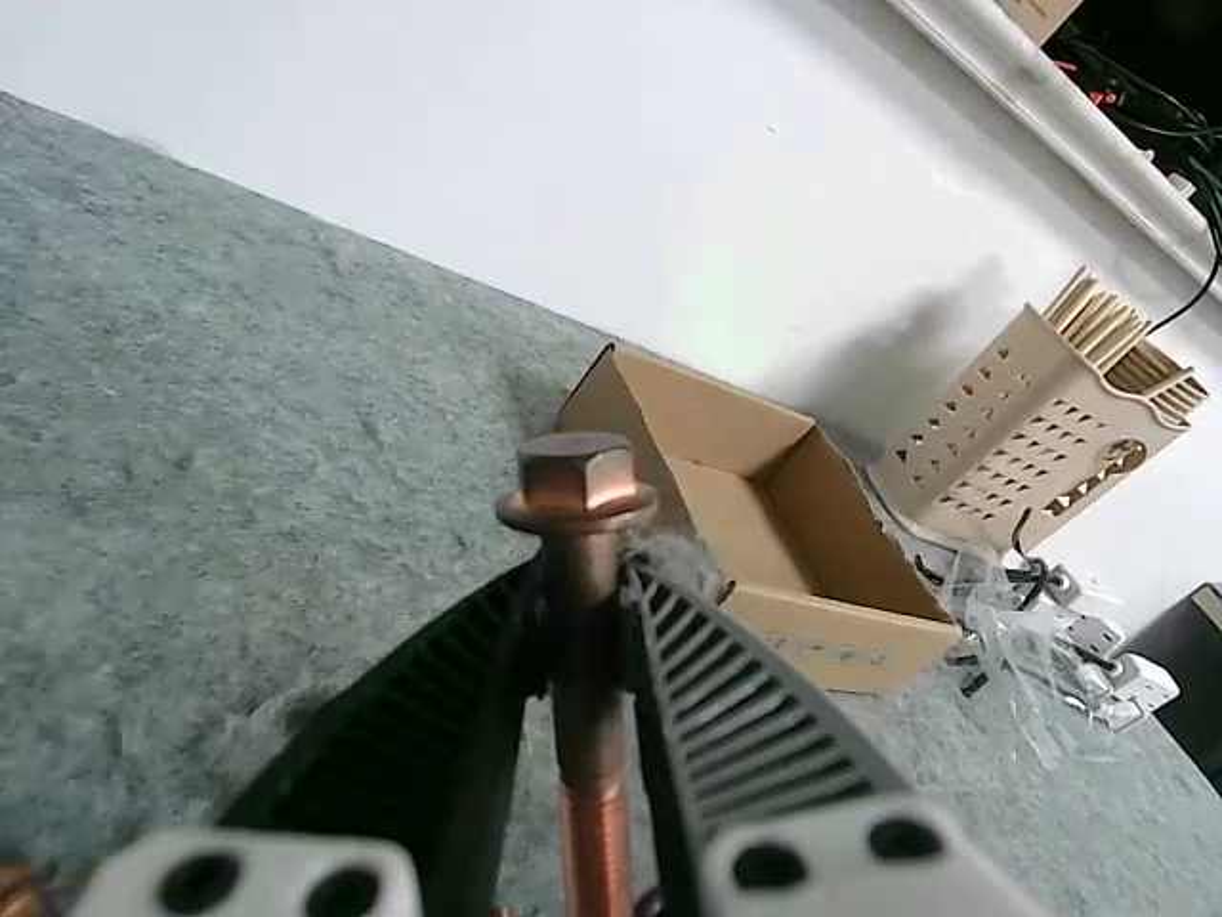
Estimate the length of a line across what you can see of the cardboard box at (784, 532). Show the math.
Physical span ≈ 20.5 cm
Edges: (616, 346), (914, 675)
Span in pixels = √((914 - 616)² + (675 - 346)²) = 444 px
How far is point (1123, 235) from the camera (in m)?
0.675
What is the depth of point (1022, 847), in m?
0.380
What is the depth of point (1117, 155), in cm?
60.6
